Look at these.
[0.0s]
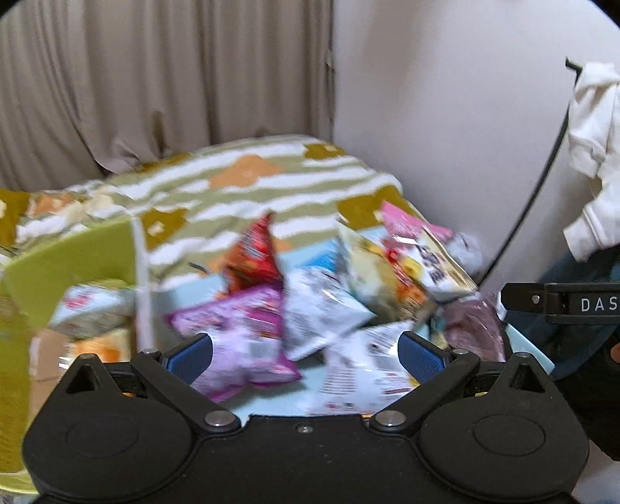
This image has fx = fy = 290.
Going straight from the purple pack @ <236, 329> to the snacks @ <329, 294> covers 10.0 cm.
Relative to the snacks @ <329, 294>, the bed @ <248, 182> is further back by 66.0 cm.
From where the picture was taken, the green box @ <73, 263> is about 30.2 cm away.
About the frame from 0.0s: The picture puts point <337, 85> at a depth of 125.8 cm.
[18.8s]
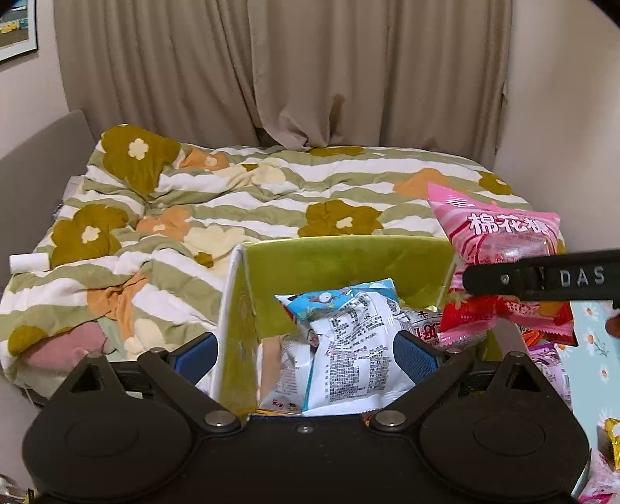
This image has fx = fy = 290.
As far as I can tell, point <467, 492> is 3.4 cm from the camera.
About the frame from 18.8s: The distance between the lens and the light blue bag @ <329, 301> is 21.0 cm.
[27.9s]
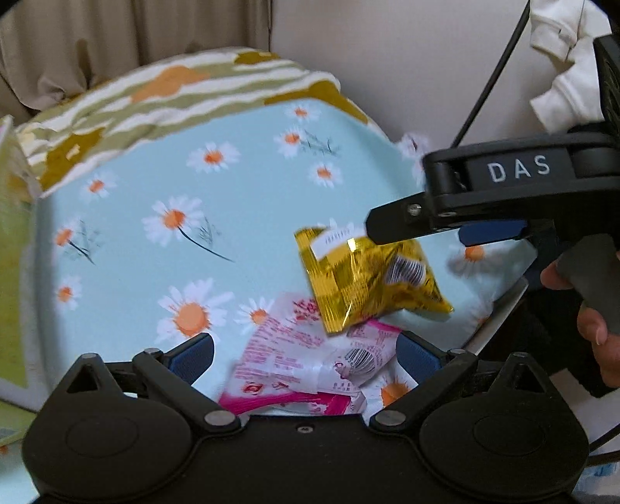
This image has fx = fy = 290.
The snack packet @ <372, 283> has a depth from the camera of 17.6 cm.
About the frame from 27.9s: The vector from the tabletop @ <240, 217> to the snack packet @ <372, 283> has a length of 13.4 cm.
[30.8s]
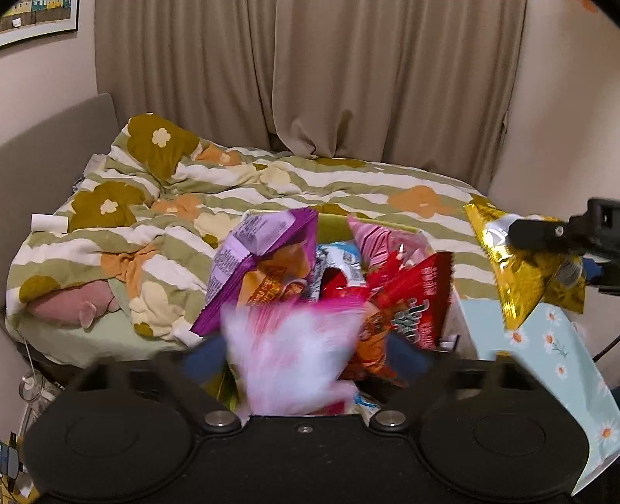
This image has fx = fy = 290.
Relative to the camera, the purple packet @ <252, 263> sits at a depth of 22.6 cm.
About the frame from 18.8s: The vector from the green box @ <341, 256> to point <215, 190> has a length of 72.6 cm.
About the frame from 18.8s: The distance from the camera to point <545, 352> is 24.5 cm.
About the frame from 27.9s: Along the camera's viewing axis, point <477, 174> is 7.1 cm out.
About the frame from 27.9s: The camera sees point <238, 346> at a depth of 18.8 cm.
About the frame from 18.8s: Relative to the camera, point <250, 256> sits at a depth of 27.5 cm.
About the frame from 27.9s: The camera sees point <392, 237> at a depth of 12.2 cm.
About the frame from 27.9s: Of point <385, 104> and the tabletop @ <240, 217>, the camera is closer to the tabletop @ <240, 217>.
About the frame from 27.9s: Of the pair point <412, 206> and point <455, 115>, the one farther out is point <455, 115>.
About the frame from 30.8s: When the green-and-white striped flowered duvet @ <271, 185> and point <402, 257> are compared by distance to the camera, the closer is point <402, 257>.
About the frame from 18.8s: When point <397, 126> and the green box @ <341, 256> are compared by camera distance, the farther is point <397, 126>.
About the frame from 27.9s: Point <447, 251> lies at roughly 24.4 cm from the camera.
